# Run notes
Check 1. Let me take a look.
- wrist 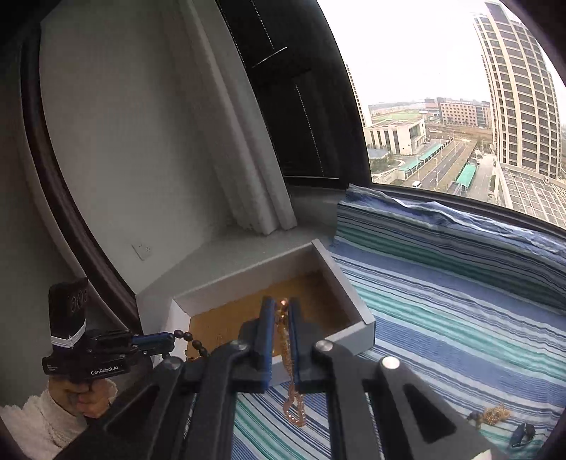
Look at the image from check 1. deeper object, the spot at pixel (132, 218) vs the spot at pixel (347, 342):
spot at pixel (132, 218)
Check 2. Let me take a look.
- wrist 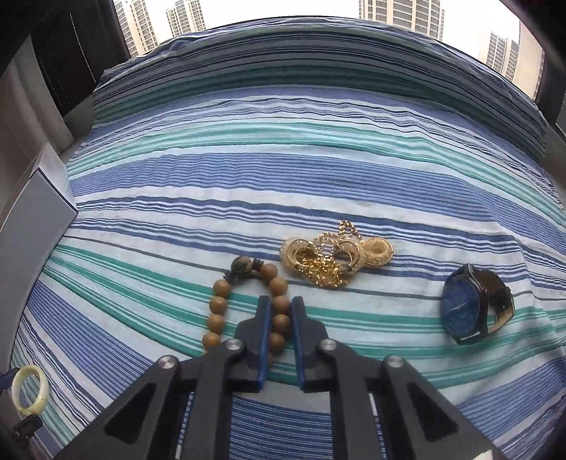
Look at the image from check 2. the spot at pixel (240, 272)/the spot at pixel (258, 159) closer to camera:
spot at pixel (240, 272)
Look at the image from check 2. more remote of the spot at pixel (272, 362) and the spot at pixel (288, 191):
spot at pixel (288, 191)
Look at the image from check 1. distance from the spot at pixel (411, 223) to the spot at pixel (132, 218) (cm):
108.5
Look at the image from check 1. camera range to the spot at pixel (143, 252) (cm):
89.4
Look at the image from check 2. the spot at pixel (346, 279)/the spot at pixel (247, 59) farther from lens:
spot at pixel (247, 59)
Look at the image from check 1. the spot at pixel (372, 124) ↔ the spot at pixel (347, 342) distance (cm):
66.1
